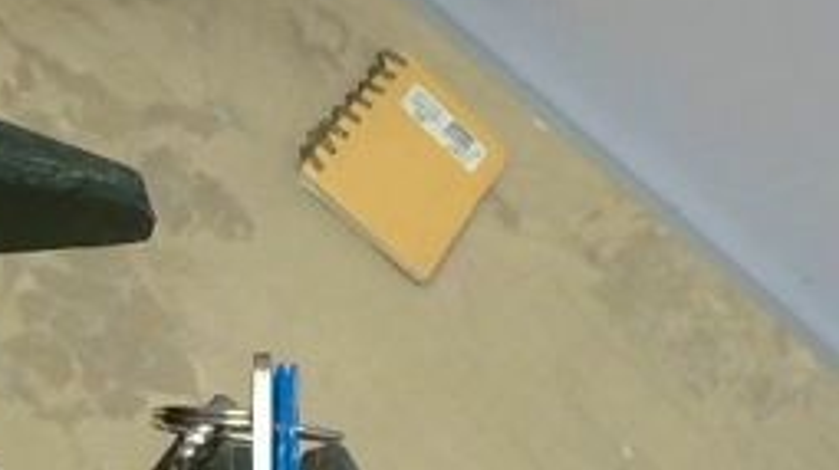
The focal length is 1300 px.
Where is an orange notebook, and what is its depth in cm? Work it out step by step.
Pixel: (399, 165)
Edge pixels: (337, 106), (471, 217)
Size in the image = √((471 − 337)² + (217 − 106)²) = 174 px
Actual size ≈ 8.6 cm
Depth = focal length × actual size / size in the image = 1300 × 8.6 / 174 = 64.3 cm
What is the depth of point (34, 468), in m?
0.50
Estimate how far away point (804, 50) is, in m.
0.65
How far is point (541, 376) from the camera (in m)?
0.63
